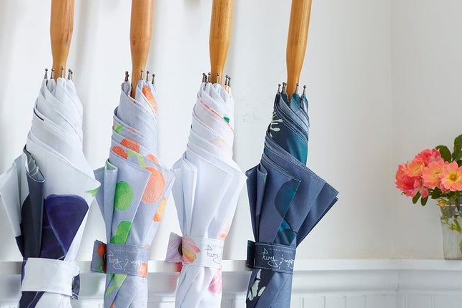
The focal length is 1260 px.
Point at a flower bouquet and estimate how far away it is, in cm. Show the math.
Location: (452, 186)
Endpoints: (447, 258), (456, 136)
Apparent span = √((456 - 447)² + (258 - 136)²) = 122 px
Physical span ≈ 14.4 cm
Distance = focal length × physical span / apparent span = 1260 × 14.4 / 122 = 148.7 cm
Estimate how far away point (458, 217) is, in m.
1.483
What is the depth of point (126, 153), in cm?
128.8
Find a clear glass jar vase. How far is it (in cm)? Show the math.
Location: (458, 228)
Endpoints: (458, 259), (459, 195)
Apparent span = √((459 - 458)² + (259 - 195)²) = 64 px
Physical span ≈ 7.5 cm
Distance = focal length × physical span / apparent span = 1260 × 7.5 / 64 = 147.7 cm
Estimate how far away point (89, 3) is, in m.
1.348
